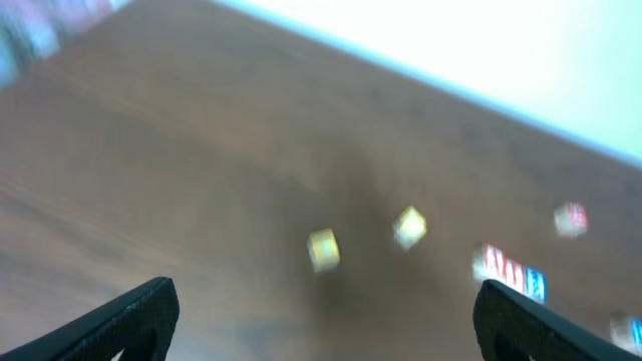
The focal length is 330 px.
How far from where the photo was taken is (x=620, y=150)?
675 mm

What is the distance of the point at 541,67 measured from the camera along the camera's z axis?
60.0cm

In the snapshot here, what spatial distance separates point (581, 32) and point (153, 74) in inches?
28.45

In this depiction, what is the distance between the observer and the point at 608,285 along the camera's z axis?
1.652 feet

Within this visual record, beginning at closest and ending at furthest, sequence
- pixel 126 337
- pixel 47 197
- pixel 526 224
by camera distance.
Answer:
pixel 126 337 < pixel 47 197 < pixel 526 224

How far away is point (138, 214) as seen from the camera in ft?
1.382

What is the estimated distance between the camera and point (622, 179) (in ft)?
2.097

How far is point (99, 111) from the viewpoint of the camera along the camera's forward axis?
491mm

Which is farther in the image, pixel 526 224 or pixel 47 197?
pixel 526 224

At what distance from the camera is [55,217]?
15.71 inches

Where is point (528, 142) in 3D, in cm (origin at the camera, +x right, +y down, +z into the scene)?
(40.5, -7.5, 64.2)

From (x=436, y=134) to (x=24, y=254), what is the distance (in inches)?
24.60

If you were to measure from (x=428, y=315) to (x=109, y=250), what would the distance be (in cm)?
40.9

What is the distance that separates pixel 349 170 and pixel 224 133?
20.7 cm

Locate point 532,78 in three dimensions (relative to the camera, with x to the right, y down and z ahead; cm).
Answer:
(40.0, -19.6, 62.1)

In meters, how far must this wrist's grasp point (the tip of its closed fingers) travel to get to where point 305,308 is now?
0.331

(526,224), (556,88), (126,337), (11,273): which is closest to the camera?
(126,337)

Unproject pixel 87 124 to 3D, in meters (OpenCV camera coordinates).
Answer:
(-0.348, -0.082, 0.475)

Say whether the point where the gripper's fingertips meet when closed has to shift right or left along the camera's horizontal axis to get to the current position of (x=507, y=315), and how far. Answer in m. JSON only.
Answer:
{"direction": "right", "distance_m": 0.046}

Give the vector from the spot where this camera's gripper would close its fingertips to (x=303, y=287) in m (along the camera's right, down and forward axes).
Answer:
(-0.025, 0.102, 0.318)

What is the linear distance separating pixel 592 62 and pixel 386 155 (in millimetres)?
402

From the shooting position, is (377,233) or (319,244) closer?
(319,244)

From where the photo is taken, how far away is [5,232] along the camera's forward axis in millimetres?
380

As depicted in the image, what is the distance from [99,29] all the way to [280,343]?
618 millimetres

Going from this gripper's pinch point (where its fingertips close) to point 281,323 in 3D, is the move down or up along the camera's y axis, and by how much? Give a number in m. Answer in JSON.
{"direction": "down", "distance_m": 0.136}

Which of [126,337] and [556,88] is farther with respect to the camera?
[556,88]

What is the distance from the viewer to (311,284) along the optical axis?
417mm
